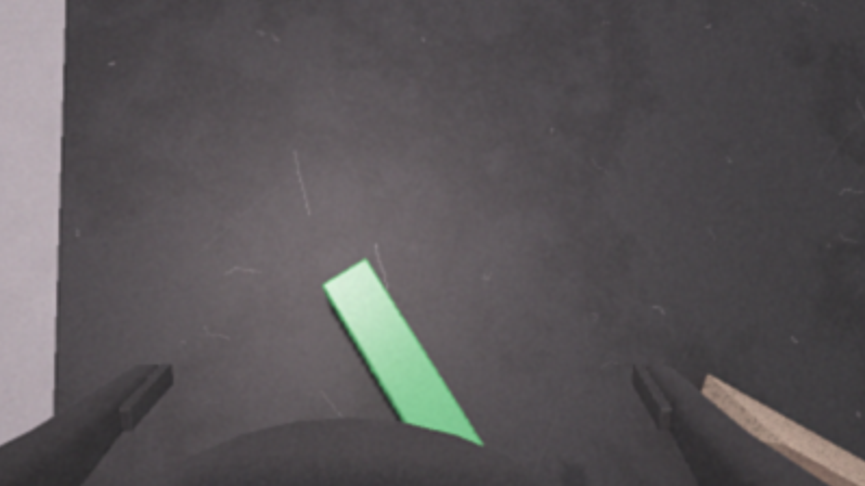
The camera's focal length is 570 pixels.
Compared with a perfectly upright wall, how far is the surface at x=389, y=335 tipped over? 90°.
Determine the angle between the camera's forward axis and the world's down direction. 15°.
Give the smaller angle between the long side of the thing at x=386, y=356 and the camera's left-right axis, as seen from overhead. 57°.
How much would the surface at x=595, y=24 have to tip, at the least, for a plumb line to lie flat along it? 90°.
